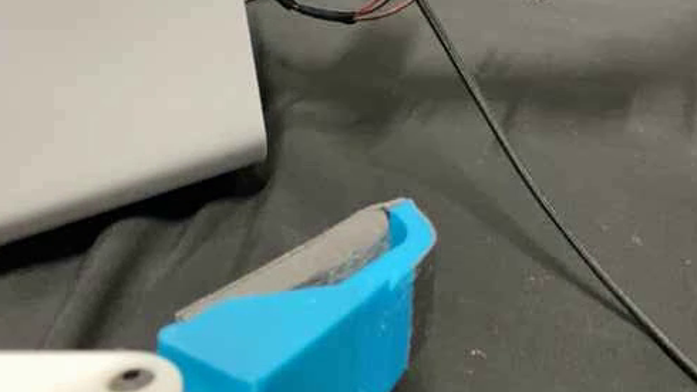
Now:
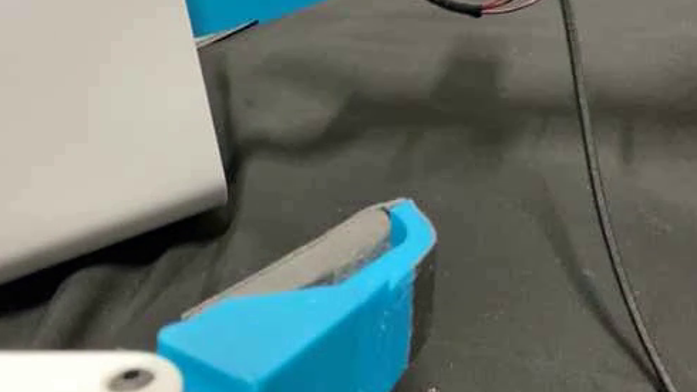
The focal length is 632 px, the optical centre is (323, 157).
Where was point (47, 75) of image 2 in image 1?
[92, 19]
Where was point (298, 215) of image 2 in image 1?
[336, 175]
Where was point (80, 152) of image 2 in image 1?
[122, 101]
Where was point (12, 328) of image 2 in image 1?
[51, 277]
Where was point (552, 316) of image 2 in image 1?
[603, 284]
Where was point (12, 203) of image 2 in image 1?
[53, 150]
